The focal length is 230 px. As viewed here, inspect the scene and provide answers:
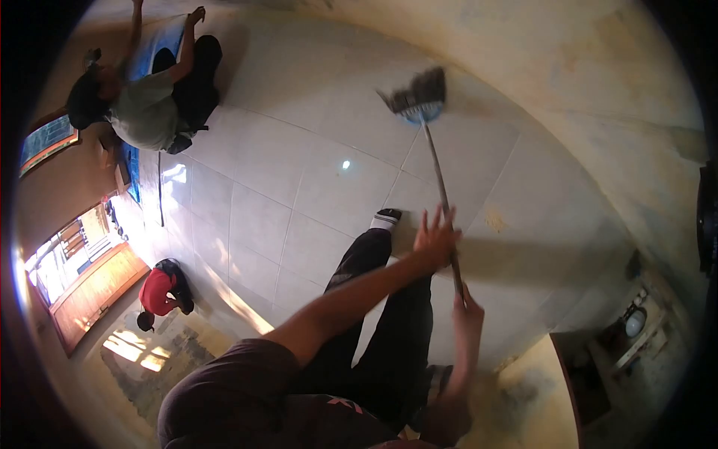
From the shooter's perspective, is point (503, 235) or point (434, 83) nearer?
point (434, 83)

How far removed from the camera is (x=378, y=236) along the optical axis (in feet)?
3.345

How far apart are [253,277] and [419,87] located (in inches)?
62.33

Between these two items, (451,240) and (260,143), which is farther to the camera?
(260,143)

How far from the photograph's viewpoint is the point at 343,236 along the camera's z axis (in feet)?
3.759

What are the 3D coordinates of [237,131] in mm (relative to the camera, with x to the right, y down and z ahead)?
(-698, -479, 1024)

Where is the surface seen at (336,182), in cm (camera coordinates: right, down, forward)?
(-14.0, -17.5, 103.6)

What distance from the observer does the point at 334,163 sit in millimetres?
1002

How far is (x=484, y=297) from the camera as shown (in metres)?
1.188

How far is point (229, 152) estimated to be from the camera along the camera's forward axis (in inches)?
42.53

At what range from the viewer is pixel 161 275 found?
5.356ft

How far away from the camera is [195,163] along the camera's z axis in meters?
1.166

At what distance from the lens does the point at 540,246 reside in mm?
1030

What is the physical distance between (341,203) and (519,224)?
35.51 inches

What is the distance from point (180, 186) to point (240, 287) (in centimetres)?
96.8

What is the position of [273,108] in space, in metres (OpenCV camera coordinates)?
(-0.447, -0.534, 0.935)

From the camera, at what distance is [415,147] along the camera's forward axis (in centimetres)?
91.3

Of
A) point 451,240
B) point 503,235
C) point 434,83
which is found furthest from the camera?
point 503,235

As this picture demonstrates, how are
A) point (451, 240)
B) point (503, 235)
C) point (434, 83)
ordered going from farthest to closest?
1. point (503, 235)
2. point (434, 83)
3. point (451, 240)

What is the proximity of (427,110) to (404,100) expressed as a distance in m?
0.114

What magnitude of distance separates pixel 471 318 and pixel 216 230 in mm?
1603

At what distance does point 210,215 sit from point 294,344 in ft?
4.801
